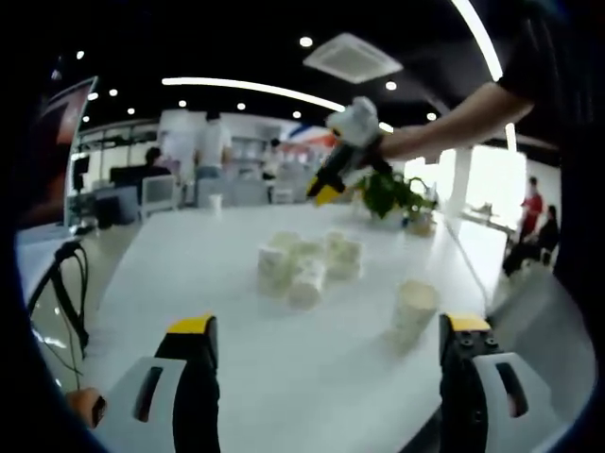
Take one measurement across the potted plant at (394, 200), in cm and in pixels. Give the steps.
Real size ≈ 25.5 cm
Edge pixels: (388, 225), (402, 173)
Size in the image = √((402 - 388)² + (225 - 173)²) = 54 px
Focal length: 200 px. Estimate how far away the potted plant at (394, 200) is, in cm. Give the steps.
Depth = focal length × real size / size in the image = 200 × 25.5 / 54 = 94.4 cm
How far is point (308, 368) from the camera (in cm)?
21.0
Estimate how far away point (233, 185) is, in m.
1.123
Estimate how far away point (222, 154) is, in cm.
208.2
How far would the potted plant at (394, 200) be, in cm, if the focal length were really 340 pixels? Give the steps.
Depth = focal length × real size / size in the image = 340 × 25.5 / 54 = 160.6 cm
